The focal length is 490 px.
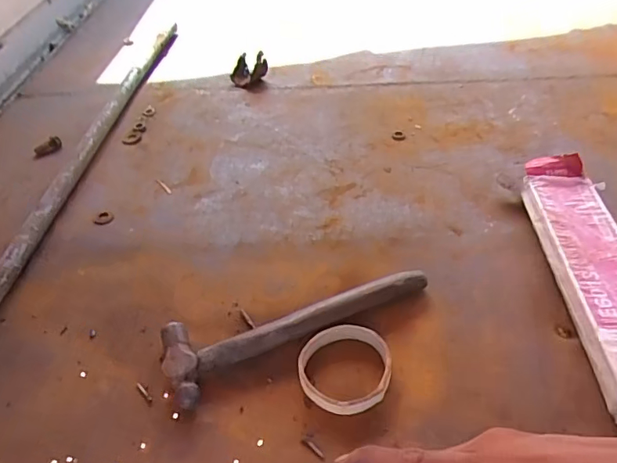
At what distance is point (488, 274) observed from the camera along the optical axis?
560 millimetres

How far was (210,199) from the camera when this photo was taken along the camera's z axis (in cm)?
67.4

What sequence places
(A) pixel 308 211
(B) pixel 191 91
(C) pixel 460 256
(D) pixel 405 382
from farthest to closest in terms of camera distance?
(B) pixel 191 91 → (A) pixel 308 211 → (C) pixel 460 256 → (D) pixel 405 382

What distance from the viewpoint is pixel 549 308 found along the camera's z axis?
52.2 cm

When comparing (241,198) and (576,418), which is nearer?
(576,418)

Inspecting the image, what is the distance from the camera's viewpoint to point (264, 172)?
716 millimetres

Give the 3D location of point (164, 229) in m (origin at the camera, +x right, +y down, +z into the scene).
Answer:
(-0.184, -0.003, 0.633)

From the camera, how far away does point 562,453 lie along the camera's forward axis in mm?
237

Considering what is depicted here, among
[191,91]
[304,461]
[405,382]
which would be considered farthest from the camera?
[191,91]

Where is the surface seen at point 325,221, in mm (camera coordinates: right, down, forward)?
(22, -13, 633)

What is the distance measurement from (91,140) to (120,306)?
31.9 centimetres

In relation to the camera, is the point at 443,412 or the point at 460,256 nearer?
the point at 443,412

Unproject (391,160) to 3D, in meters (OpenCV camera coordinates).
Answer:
(0.123, -0.106, 0.736)

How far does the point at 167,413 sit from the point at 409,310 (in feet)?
0.863

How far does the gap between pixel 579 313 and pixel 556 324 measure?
1.30 inches

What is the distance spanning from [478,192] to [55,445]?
56.5cm

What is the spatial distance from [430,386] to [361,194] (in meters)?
0.290

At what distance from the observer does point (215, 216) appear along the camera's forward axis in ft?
2.141

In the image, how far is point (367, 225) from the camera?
2.048 ft

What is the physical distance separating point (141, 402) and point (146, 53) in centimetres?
73.1

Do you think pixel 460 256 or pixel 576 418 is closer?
pixel 576 418

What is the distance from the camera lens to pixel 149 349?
0.514 metres

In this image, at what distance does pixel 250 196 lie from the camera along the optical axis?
0.675m
